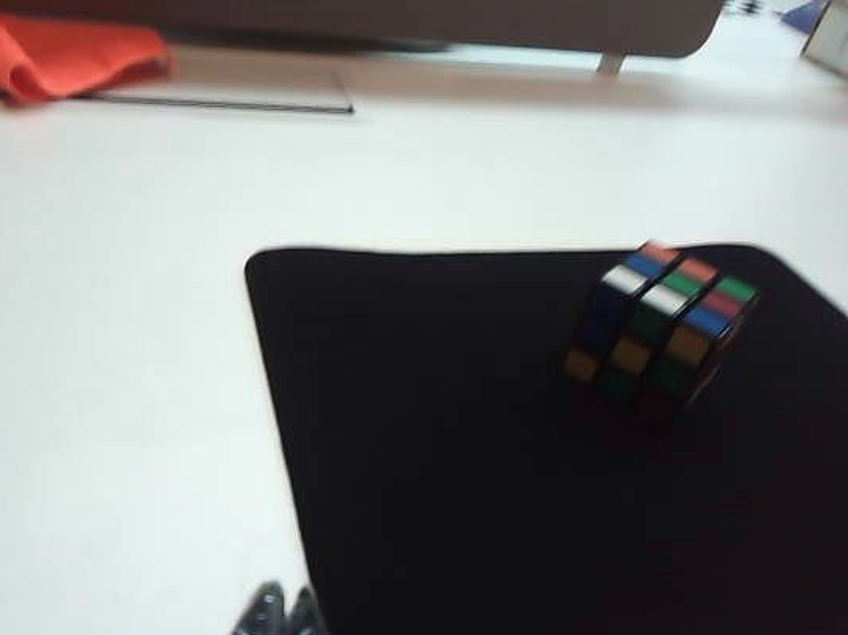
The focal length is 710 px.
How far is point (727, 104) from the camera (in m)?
0.741
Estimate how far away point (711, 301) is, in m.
0.321
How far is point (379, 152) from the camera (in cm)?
53.8
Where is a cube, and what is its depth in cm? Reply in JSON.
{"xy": [664, 314], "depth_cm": 31.0}
